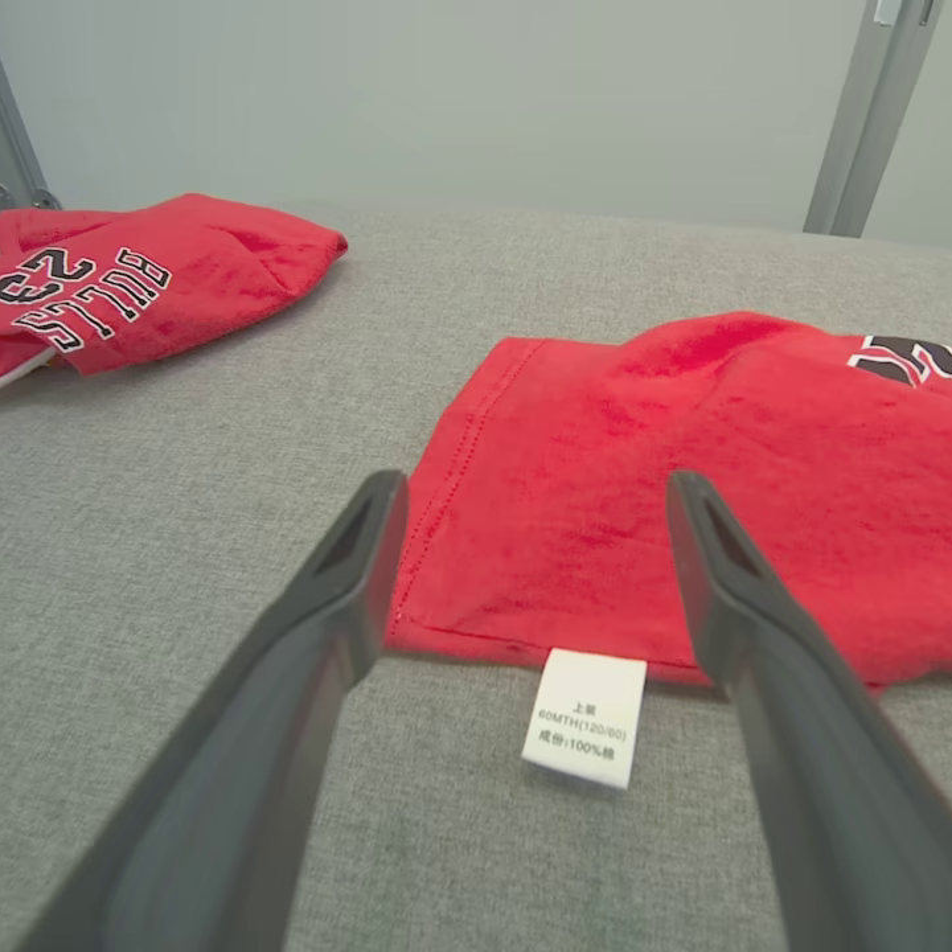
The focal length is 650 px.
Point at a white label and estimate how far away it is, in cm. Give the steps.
Position in the image: (585, 717)
Opposite edges: (574, 776), (594, 655)
Size in pixels = √((594 - 574)² + (776 - 655)²) = 123 px
Physical size ≈ 3.0 cm
Depth = focal length · physical size / size in pixels = 650 · 3.0 / 123 = 15.9 cm
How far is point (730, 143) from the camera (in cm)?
68.8
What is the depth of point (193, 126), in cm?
76.3
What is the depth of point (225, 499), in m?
0.225
